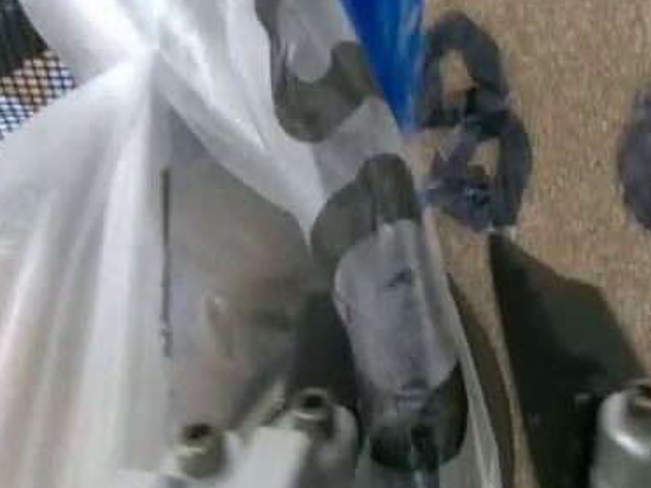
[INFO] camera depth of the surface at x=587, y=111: 310 millimetres
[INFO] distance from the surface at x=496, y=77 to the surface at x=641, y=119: 83 millimetres
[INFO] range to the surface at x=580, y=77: 313 millimetres
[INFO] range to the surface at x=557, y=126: 316 millimetres
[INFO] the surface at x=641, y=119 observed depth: 297 millimetres
